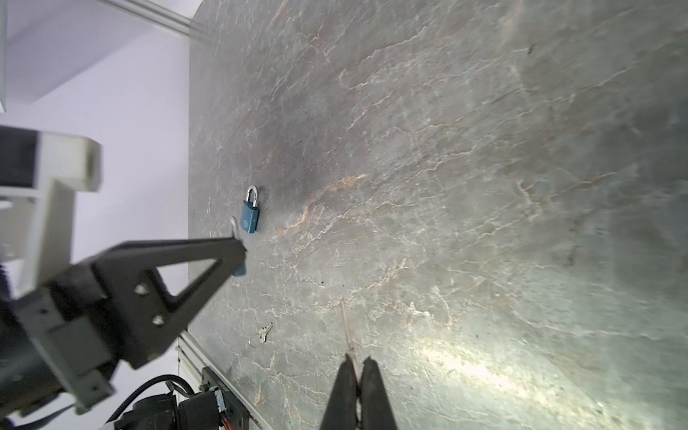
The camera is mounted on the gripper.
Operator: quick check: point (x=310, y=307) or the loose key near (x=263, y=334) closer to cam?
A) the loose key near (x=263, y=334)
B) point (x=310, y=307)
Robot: B
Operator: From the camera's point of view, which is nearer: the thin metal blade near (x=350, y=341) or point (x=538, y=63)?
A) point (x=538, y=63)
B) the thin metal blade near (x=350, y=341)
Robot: A
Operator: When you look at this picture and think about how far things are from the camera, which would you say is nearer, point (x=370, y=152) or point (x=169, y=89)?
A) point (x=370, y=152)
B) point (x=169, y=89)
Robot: A
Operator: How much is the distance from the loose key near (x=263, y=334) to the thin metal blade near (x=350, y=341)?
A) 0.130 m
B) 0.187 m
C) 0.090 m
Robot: B
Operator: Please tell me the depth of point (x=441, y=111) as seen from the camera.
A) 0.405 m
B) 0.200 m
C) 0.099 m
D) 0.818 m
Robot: B
